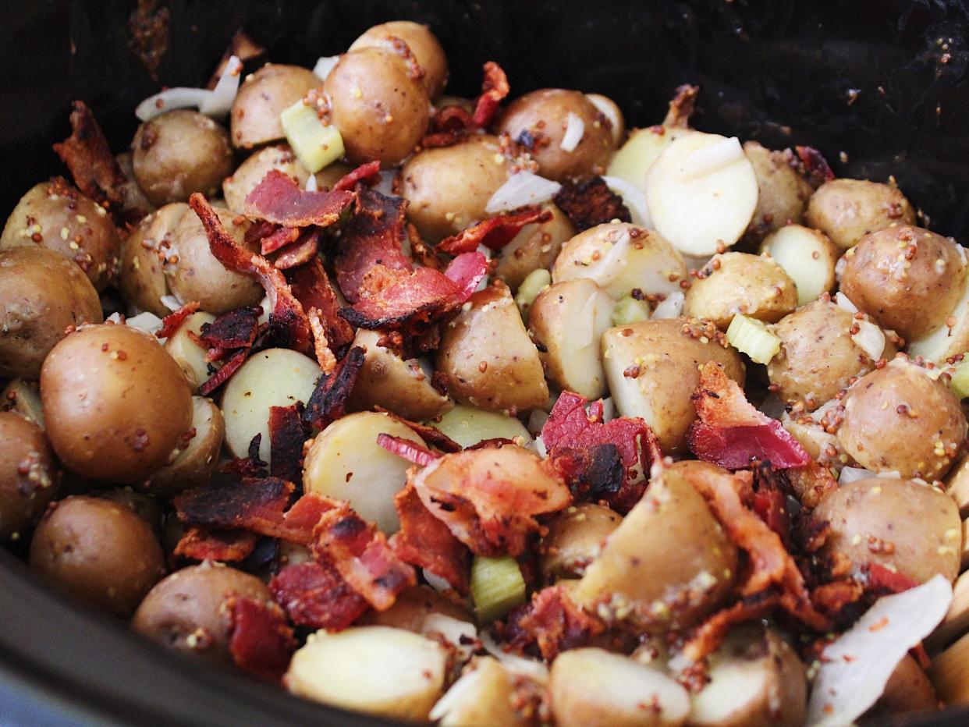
What's the range from the camera to the cooked bacon piece at (491, 496) in mm?
312
Looking at this photo, what's the depth of the white onion piece at (521, 192) in mm?
391
What is the depth value of the surface at (912, 250) in mm?
358
I'd like to know which is nearer the camera: the baby potato at (661, 562) or the surface at (551, 127).
baby potato at (661, 562)
